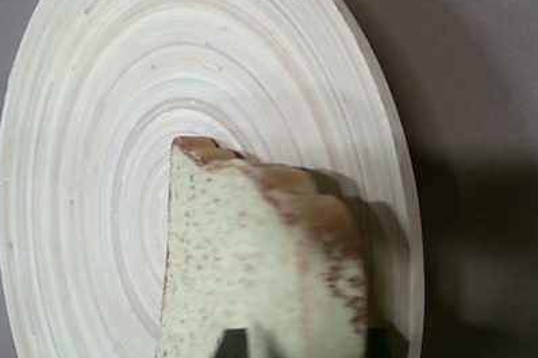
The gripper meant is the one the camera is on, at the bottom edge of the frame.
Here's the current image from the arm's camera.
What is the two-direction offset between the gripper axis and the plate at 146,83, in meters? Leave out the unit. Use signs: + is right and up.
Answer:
[-0.088, 0.090]
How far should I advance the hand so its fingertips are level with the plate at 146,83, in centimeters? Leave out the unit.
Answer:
11.9
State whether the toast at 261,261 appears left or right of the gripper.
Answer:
left
